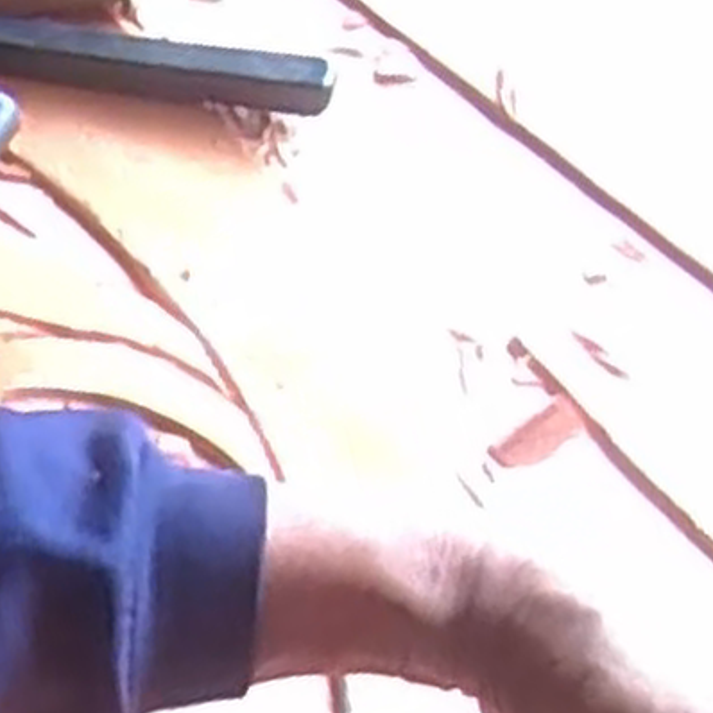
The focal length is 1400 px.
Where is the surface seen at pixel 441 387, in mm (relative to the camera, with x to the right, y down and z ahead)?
(30, 11, 510)

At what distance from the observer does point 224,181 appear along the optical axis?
548 millimetres

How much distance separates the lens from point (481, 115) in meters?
0.57

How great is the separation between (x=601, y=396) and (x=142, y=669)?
8.93 inches

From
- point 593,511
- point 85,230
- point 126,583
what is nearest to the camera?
point 126,583

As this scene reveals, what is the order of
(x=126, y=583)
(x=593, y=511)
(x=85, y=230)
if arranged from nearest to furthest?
(x=126, y=583) < (x=593, y=511) < (x=85, y=230)

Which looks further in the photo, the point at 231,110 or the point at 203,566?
the point at 231,110

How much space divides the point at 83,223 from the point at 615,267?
204 mm

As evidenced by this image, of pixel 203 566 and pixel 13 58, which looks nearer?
pixel 203 566

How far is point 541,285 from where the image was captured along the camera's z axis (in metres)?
0.53

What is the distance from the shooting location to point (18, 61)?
1.836ft

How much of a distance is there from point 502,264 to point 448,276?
2.1 cm

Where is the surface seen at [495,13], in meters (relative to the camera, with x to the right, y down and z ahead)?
(0.061, -0.151, 0.614)

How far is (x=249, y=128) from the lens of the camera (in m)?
0.56

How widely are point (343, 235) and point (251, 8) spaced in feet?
0.44

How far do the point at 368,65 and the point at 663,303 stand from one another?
15.7 centimetres

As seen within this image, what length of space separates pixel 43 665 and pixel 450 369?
0.21 meters

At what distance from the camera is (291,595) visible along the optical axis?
0.34m

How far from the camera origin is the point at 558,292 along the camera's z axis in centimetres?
53.0

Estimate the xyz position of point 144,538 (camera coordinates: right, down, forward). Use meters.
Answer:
(-0.051, 0.043, 0.334)

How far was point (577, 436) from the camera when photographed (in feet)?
1.64

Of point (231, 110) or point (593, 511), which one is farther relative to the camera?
point (231, 110)

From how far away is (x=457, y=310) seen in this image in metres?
0.52
